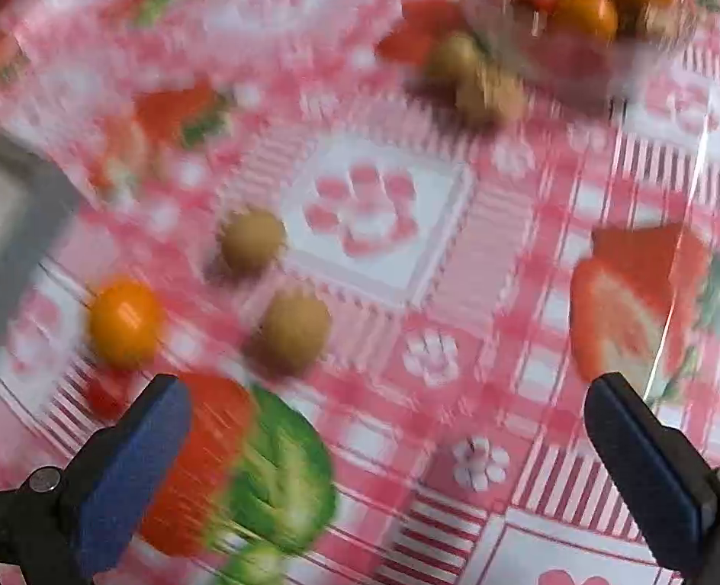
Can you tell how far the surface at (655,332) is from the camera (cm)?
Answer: 15 centimeters.
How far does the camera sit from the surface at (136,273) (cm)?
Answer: 19 centimeters.
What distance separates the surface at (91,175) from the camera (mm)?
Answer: 223 millimeters.
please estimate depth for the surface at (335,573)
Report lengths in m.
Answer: 0.14 meters.
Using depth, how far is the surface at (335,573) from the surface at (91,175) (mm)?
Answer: 227 millimeters.
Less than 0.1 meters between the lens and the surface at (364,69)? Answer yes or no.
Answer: No.
